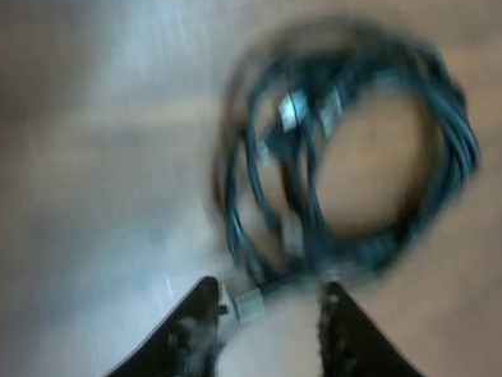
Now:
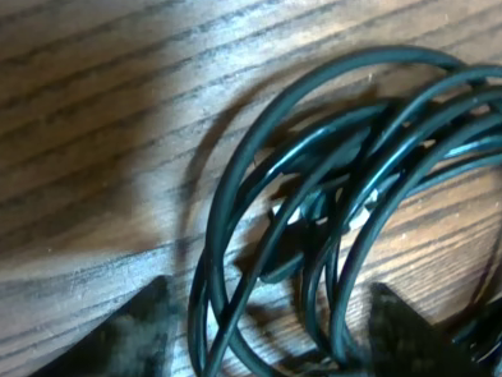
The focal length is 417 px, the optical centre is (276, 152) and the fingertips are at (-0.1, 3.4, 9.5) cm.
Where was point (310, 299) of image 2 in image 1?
[295, 174]
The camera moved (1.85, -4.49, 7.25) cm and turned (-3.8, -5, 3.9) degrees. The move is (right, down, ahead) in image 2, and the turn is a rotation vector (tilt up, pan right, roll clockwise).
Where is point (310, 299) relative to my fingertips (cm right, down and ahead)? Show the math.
Same point in image 1: (295, 174)
Lens distortion: small
Without the rotation = (295, 174) rotated by (3.8, 5, -3.9) degrees = (332, 144)
Disparity in y = 144 - 299 = -155 px
Pixels from centre = 144 - 152 = -8 px
Depth = (focal length * move down - pixels from centre * move ahead) / disparity = (417 * (-4.49) - (-8) * 7.25) / (-155) = (-1872.33 - (-58)) / (-155) = -1814.33 / (-155) = 11.7 cm
Right of the camera = (x - centre x) * depth / focal length = (310 - 276) * 11.7 / 417 = 1.0 cm
Down from the camera = (y - centre y) * depth / focal length = (299 - 152) * 11.7 / 417 = 4.1 cm
From the fingertips = (right, down, depth) - fingertips = (1.0, 4.1, 11.7) - (-0.1, 3.4, 9.5) = (1.1, 0.7, 2.2) cm
Is that point where the fingertips would close? no
